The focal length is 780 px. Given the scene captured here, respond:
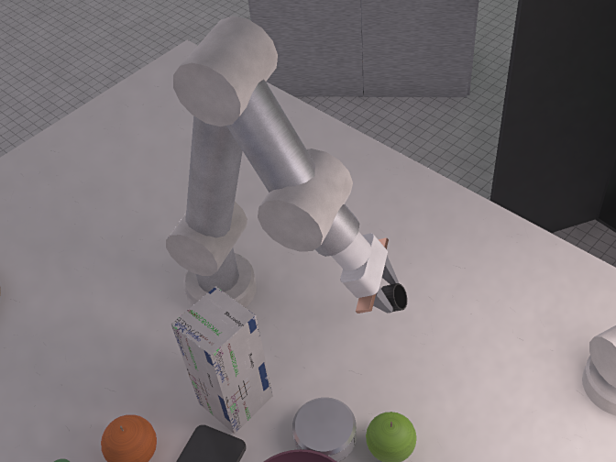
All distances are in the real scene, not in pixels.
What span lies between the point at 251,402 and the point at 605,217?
4.661 ft

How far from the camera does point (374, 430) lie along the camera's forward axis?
100.3cm

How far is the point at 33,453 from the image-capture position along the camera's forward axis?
1076 millimetres

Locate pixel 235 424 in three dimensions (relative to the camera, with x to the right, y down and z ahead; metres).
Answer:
(-0.099, 0.263, 1.061)

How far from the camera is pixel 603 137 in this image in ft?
6.266

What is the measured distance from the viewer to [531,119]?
1.783 m

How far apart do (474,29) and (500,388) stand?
1.536 meters

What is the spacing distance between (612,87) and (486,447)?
1080 millimetres

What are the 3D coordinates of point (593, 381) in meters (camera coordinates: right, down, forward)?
(0.381, 0.201, 1.048)

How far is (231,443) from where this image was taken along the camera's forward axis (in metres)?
1.056

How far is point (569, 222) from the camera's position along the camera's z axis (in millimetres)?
2122

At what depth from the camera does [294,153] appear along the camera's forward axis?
89.7cm

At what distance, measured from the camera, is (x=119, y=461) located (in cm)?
100.7

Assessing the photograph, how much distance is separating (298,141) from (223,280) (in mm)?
345

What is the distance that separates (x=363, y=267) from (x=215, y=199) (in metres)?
0.212

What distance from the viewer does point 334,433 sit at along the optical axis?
1026mm

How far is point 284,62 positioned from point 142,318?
146.9cm

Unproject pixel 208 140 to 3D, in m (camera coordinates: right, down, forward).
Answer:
(-0.119, -0.108, 0.932)
